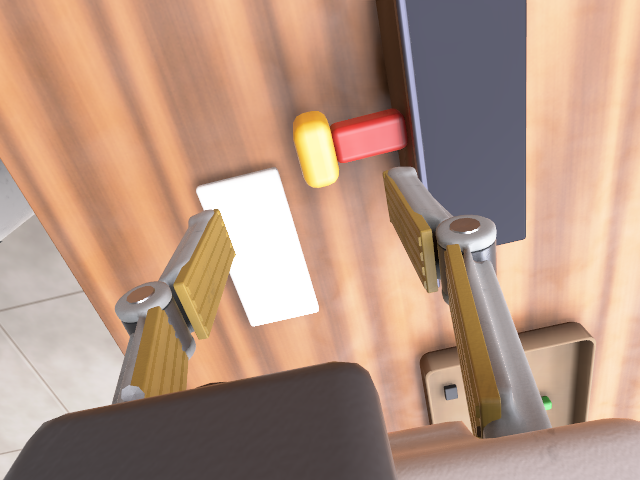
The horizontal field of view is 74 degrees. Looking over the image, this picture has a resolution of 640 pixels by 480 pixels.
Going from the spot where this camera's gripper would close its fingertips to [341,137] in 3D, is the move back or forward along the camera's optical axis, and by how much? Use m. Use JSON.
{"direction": "forward", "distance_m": 0.072}

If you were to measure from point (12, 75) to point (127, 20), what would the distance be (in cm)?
8.2

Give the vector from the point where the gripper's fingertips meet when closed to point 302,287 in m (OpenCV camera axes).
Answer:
(-0.009, 0.042, 0.167)

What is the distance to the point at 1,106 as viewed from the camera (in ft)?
0.88

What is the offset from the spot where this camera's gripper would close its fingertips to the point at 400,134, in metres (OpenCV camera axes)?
(0.052, -0.058, 0.074)

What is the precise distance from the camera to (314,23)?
25.7 cm

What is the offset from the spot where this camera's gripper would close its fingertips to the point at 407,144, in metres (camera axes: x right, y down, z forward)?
(0.059, -0.055, 0.085)

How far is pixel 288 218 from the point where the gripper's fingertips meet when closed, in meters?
0.14

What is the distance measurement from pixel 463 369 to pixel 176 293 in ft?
0.31

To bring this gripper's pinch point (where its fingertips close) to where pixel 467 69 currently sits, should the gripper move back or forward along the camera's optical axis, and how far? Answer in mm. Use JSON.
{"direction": "forward", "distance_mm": 40}

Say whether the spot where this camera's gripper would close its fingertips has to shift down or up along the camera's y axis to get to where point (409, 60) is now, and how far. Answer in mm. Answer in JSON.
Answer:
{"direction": "up", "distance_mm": 84}

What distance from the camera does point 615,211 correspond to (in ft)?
1.09

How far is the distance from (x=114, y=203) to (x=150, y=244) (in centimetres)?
3.9

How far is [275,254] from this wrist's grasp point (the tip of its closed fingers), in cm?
15.4

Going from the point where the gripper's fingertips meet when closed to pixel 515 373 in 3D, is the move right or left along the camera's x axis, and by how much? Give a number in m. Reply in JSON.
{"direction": "right", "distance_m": 0.045}

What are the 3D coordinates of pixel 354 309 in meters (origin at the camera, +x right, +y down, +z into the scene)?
(0.030, 0.060, 0.363)

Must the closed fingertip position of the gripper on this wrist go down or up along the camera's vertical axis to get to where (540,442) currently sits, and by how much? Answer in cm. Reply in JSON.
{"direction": "down", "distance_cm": 2.6}

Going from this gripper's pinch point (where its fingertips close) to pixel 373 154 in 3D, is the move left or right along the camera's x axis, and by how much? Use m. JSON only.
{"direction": "right", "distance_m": 0.037}

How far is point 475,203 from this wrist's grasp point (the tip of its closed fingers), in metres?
0.12

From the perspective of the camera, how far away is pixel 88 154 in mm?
287
